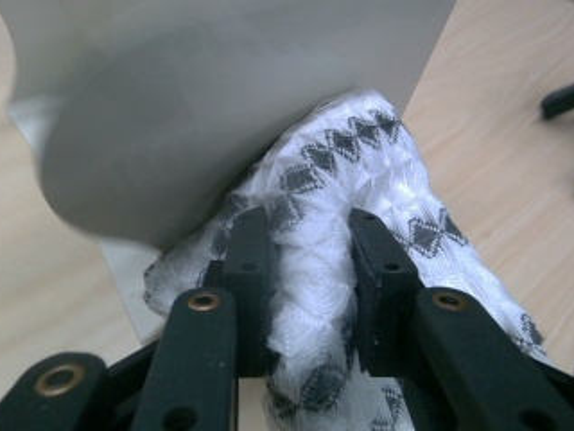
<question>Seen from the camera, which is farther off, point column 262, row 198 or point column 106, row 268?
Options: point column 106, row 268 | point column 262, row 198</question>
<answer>point column 106, row 268</answer>
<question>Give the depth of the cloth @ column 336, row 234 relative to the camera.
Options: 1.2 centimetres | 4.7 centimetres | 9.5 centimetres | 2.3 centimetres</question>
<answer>9.5 centimetres</answer>
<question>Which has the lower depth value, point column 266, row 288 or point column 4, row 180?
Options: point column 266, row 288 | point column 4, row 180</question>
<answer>point column 266, row 288</answer>
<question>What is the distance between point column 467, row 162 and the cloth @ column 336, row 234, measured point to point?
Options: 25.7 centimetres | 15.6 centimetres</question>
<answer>25.7 centimetres</answer>
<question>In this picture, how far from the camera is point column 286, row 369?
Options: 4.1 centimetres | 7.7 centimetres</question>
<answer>7.7 centimetres</answer>
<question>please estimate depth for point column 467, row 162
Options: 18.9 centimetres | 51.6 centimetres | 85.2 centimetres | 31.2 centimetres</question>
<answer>31.2 centimetres</answer>
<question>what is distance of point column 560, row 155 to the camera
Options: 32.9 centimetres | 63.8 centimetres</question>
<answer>32.9 centimetres</answer>
